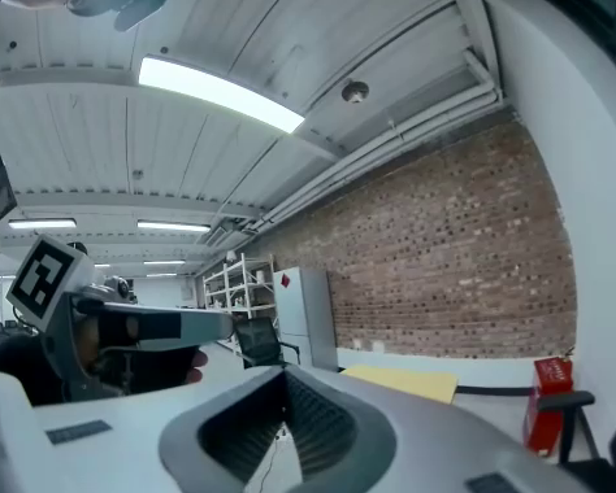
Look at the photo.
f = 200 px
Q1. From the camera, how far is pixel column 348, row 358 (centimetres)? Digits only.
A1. 232.3

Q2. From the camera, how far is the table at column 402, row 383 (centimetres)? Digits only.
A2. 75.1

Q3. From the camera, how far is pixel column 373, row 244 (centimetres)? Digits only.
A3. 224.3

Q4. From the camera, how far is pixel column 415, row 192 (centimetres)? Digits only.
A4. 192.2

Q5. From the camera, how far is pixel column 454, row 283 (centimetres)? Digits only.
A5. 161.2

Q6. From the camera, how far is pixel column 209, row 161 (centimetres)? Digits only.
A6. 207.9

